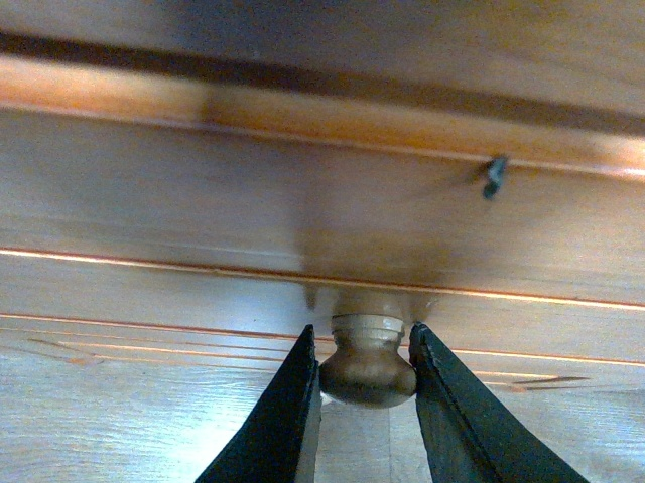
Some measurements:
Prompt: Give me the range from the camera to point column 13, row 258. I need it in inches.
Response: Roughly 2.7 inches

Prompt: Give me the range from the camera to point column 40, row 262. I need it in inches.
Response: Roughly 2.7 inches

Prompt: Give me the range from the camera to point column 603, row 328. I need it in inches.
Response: Roughly 3.5 inches

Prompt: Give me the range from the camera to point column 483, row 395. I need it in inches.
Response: Roughly 2.9 inches

